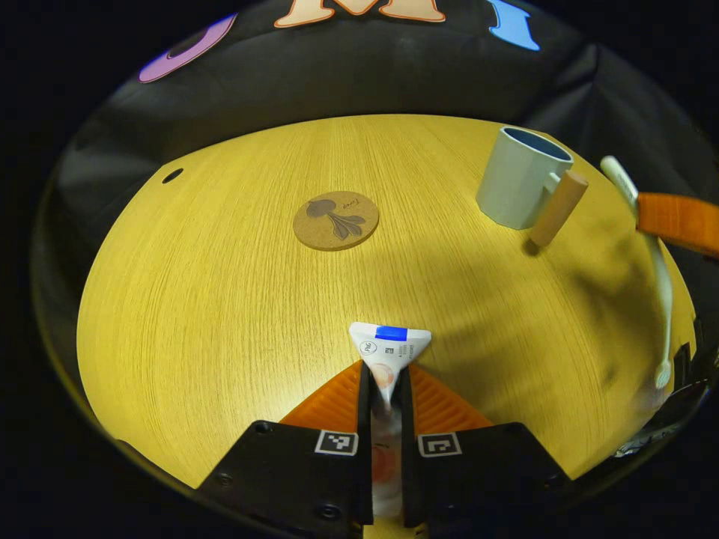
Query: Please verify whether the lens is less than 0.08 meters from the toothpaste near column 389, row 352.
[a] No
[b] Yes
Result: a
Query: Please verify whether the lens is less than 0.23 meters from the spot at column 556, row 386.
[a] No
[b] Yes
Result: b
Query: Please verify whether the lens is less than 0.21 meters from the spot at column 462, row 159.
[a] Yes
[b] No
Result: b
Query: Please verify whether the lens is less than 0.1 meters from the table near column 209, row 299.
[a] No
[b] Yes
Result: a
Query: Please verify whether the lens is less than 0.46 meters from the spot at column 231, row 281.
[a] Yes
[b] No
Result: a
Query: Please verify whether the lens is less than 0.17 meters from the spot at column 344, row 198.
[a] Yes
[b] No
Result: b
